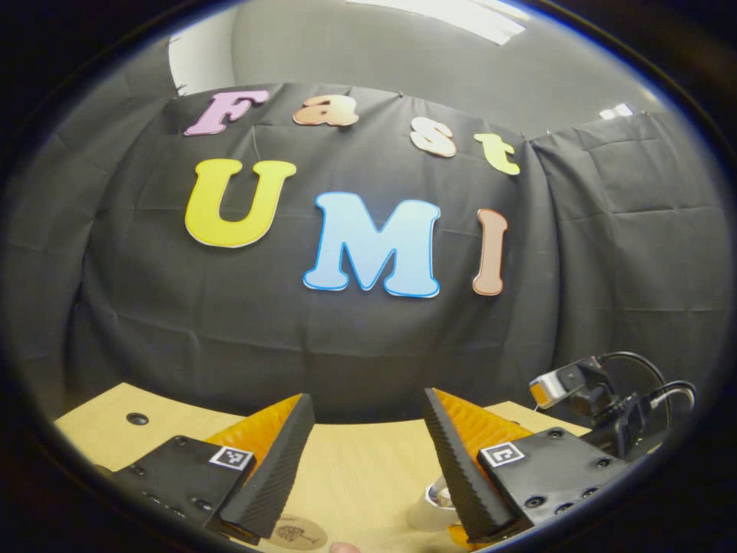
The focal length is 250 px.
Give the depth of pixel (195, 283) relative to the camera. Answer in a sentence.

Pixel (195, 283) sits about 60.6 centimetres away.

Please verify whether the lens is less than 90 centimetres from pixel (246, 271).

Yes.

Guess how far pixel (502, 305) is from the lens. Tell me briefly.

Looks like 84.2 centimetres.

